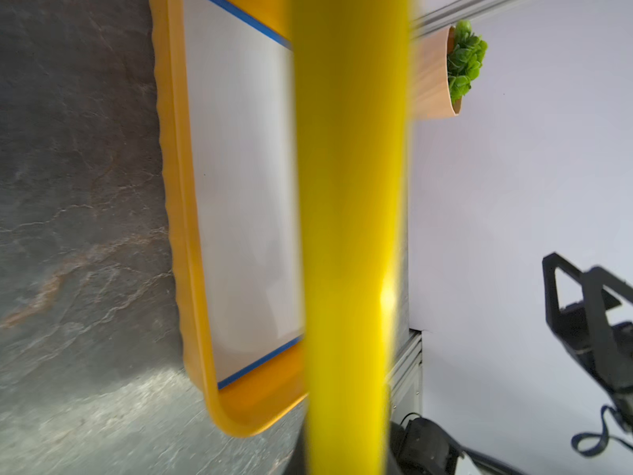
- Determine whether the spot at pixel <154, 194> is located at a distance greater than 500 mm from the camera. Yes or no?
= no
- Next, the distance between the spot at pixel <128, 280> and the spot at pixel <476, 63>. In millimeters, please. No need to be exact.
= 544
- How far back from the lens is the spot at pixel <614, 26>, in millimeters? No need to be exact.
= 436
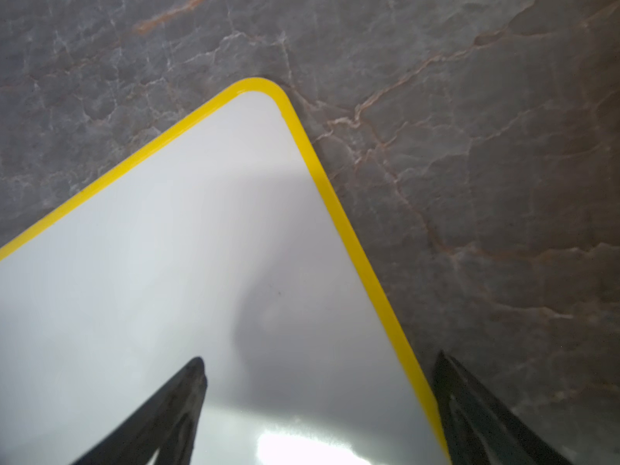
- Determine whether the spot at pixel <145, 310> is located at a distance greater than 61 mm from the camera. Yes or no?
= yes
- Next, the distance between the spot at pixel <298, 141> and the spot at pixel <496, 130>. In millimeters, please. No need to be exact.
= 78
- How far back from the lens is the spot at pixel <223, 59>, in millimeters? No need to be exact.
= 127
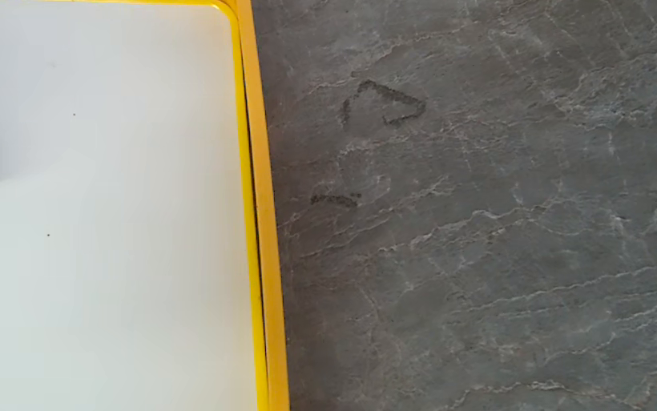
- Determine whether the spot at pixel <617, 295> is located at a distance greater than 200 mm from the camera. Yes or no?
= yes
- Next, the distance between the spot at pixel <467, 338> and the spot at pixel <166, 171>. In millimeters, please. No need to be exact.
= 173
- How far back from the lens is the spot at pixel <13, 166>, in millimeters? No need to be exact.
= 253
